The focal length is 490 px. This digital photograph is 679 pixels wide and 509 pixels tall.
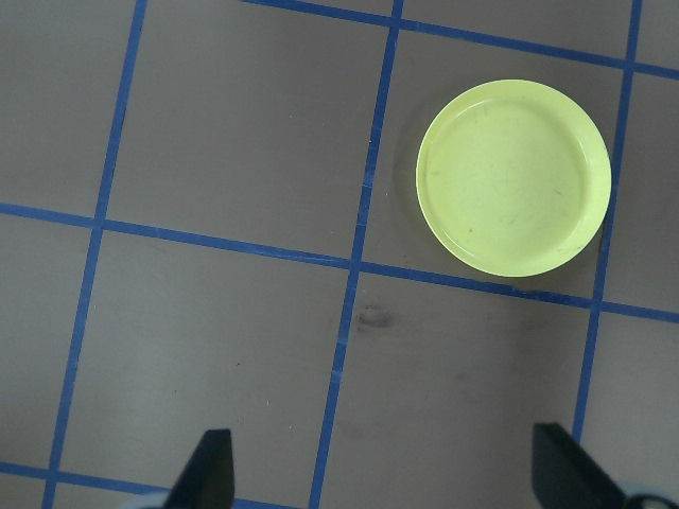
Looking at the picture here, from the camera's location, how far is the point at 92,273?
459 millimetres

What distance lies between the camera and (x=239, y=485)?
18.06 inches

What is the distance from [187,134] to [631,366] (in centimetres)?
48.2

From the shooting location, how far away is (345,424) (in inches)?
18.24

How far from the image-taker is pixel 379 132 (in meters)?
0.471

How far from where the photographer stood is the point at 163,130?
0.464 meters

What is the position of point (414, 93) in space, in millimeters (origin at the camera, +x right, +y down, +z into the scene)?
(68, -155, 473)

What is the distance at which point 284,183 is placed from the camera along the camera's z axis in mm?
467

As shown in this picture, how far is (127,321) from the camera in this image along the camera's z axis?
1.505 ft

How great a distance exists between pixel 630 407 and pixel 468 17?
410mm

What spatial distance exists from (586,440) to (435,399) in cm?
15.2

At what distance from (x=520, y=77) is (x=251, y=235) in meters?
0.302

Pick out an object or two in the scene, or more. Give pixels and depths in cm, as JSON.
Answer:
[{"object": "yellow plate", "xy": [515, 179], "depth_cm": 47.1}]

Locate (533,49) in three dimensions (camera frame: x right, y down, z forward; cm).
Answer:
(18.5, -20.0, 47.8)

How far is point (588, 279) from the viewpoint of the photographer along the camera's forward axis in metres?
0.474
